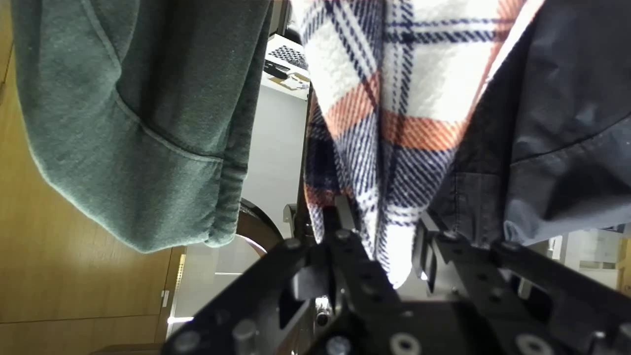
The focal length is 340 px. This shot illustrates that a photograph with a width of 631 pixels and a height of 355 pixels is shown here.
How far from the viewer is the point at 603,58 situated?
0.586 ft

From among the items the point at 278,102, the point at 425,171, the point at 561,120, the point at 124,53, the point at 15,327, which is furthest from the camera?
the point at 278,102

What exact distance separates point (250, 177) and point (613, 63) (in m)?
2.313

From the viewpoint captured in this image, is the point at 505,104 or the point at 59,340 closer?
the point at 505,104

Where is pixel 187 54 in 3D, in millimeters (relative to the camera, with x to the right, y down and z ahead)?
(-68, -68, 186)

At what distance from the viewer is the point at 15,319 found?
1.693m

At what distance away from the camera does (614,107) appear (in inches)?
6.96

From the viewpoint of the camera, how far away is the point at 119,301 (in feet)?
6.345

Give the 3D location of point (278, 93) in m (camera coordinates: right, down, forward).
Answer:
(-0.236, -0.614, 2.477)

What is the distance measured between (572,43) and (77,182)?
27.5 centimetres

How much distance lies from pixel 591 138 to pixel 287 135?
2393 mm

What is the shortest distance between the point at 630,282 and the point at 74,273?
4692mm

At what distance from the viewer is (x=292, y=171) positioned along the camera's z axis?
258.0 centimetres

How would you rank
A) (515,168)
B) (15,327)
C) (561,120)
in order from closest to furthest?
(561,120) → (515,168) → (15,327)

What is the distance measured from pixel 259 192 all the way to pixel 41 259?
4.200ft

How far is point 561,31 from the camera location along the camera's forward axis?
0.190 meters

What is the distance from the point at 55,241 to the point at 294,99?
67.41 inches

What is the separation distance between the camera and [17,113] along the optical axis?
1662 mm

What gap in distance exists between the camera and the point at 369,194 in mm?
146

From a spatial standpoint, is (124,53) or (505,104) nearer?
(124,53)

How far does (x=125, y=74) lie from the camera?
0.604ft

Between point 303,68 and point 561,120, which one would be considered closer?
point 561,120

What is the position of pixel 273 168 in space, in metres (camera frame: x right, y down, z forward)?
(-0.271, -0.061, 2.500)
